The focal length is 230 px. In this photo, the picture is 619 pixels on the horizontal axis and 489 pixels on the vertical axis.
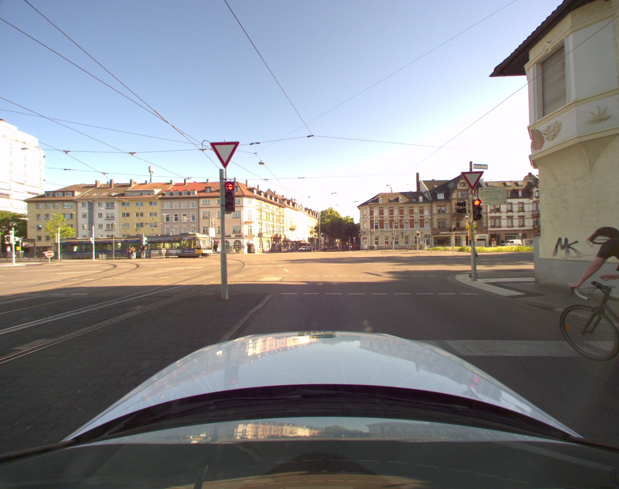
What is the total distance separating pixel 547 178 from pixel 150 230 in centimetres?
7048

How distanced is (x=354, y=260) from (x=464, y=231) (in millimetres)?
48387

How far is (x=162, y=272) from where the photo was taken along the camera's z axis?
13.1 m

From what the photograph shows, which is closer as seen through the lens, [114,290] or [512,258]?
[114,290]

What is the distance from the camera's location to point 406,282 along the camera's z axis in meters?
8.79

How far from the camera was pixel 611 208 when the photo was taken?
5.72m

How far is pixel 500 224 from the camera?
5715 cm

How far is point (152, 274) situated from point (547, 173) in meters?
17.3

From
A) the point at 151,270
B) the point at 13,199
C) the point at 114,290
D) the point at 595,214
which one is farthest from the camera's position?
the point at 13,199

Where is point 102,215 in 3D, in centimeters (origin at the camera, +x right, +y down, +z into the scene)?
(-5355, -692, 5857)

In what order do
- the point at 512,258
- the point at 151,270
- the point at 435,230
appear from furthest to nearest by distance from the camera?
the point at 435,230
the point at 512,258
the point at 151,270

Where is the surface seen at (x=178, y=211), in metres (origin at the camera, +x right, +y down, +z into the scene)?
(-34.01, -7.94, 58.36)

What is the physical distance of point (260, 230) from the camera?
5852cm

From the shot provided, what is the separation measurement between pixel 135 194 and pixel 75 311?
68380mm

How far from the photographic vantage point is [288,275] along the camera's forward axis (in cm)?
1071

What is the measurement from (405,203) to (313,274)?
52.0 m

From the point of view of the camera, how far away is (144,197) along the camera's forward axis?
57.9 meters

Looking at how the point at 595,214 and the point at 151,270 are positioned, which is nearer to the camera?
the point at 595,214

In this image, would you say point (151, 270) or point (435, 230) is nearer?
point (151, 270)

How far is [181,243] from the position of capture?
3213 centimetres

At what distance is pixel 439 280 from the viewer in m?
9.31

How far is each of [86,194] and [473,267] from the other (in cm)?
8432

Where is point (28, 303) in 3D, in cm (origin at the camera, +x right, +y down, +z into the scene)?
(-757, 158, 614)
